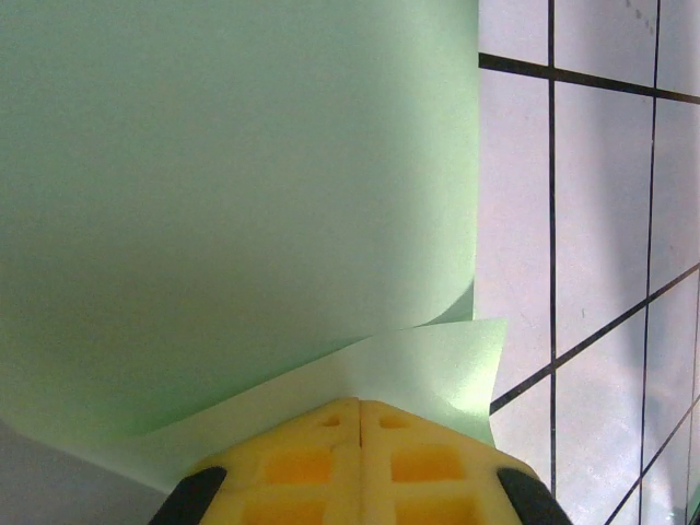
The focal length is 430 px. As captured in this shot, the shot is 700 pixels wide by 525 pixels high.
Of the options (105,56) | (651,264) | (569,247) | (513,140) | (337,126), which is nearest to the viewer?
(105,56)

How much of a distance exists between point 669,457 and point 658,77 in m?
0.23

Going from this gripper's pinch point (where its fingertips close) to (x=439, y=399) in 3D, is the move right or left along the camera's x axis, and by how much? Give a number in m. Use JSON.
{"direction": "right", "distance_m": 0.022}

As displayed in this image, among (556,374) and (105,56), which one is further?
(556,374)

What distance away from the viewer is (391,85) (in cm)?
9.5

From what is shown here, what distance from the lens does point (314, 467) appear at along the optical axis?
7.3 centimetres

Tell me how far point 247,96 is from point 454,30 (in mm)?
62

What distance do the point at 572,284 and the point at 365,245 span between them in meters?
0.10

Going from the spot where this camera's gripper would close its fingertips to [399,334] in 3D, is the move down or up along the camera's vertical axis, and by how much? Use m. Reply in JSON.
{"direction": "up", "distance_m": 0.018}

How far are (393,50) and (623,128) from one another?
136mm

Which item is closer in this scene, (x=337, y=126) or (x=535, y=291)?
(x=337, y=126)

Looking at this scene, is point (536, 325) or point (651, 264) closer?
point (536, 325)

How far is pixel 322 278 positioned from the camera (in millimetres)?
87

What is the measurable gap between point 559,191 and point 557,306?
0.04 metres

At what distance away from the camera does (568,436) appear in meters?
0.17

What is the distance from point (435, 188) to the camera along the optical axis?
10.7 cm

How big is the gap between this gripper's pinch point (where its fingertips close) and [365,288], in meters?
0.03

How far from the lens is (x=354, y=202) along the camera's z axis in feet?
0.30

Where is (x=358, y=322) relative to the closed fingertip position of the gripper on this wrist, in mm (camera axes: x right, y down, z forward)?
(1, -22, 0)

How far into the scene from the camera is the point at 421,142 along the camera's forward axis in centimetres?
10.3

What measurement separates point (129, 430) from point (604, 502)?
0.23m

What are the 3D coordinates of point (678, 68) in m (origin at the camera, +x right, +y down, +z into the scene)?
(0.166, -0.099, 0.216)

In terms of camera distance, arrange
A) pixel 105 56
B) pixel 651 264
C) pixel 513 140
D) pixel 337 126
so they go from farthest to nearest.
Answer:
pixel 651 264 > pixel 513 140 > pixel 337 126 > pixel 105 56

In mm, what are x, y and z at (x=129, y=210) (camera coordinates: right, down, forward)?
(-32, -8, 64)

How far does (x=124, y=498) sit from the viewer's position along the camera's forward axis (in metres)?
0.07

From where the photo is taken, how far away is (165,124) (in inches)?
2.60

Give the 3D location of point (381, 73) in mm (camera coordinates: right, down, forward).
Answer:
(7, -41, 93)
